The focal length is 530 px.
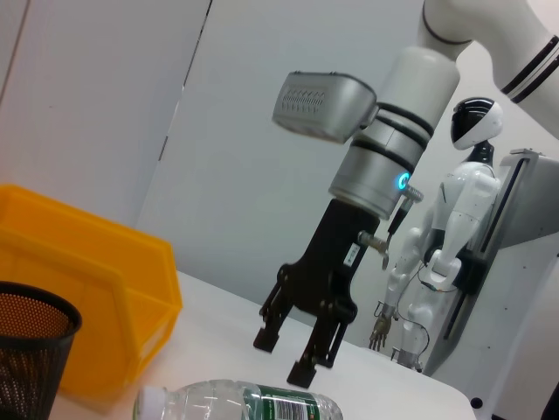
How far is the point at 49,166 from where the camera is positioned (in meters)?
0.628

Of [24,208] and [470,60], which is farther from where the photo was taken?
[470,60]

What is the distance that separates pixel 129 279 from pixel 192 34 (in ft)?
1.504

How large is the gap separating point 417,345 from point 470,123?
85.8 centimetres

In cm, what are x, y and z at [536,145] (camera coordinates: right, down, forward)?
(122.0, -30.9, 249.4)

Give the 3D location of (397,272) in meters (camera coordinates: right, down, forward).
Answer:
(0.552, 0.268, 2.374)

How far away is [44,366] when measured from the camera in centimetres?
33.1

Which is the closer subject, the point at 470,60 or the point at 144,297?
the point at 144,297

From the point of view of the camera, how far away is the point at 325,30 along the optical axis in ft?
2.918

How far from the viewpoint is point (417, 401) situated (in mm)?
711

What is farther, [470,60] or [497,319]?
[470,60]

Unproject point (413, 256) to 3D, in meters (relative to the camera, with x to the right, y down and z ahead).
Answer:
(0.605, 0.193, 2.310)

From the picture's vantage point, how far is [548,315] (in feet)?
8.307

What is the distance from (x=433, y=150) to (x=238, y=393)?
2.394m

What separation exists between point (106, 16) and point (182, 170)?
0.347 meters

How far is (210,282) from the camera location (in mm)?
961

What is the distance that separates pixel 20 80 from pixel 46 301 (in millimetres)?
252

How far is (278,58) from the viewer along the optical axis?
2.933 ft

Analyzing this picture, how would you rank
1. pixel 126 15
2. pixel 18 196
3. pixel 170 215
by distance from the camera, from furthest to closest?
pixel 170 215
pixel 126 15
pixel 18 196

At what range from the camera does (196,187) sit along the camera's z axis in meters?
0.933

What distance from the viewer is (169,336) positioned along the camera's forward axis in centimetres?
56.1

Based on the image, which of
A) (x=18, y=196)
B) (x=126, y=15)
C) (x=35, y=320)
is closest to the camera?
(x=35, y=320)

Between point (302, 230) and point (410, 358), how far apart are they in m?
1.224
